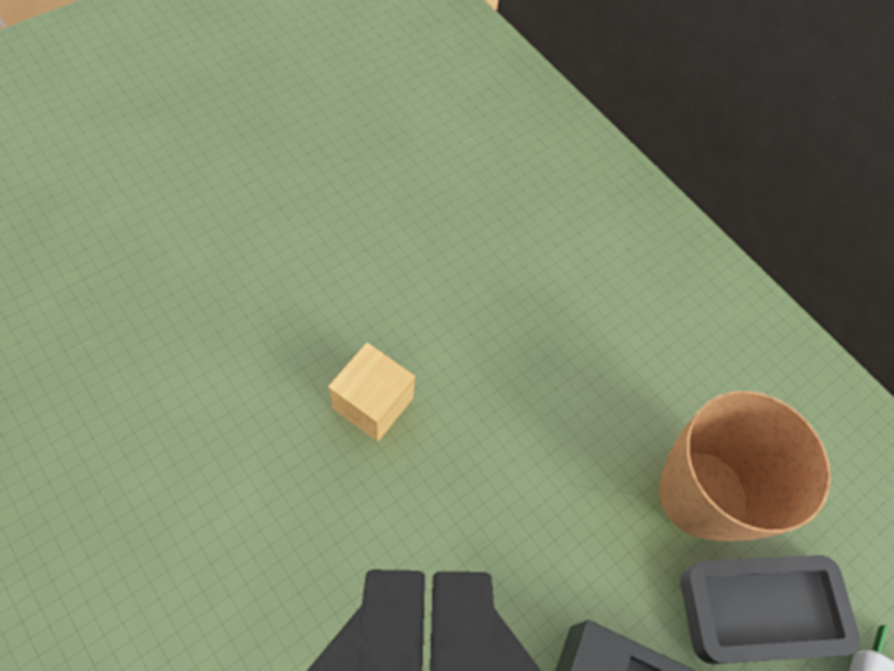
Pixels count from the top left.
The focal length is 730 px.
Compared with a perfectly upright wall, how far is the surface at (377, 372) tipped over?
90 degrees
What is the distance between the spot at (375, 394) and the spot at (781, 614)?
25.3 cm
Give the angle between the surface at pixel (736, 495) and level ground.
2 degrees
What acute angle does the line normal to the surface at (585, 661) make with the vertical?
0 degrees
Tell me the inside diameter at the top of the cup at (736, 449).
7.1 cm
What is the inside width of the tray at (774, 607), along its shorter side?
3.6 cm
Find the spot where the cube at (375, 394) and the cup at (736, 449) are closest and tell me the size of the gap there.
14.7 cm
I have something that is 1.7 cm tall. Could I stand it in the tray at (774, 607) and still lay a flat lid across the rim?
No
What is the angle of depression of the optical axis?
63 degrees
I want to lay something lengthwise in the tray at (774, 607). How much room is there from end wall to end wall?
7.1 cm
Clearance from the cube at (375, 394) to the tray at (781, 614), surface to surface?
18.4 cm
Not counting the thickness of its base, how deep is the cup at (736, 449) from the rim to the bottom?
7.0 cm
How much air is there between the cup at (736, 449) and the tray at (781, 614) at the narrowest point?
1.0 cm
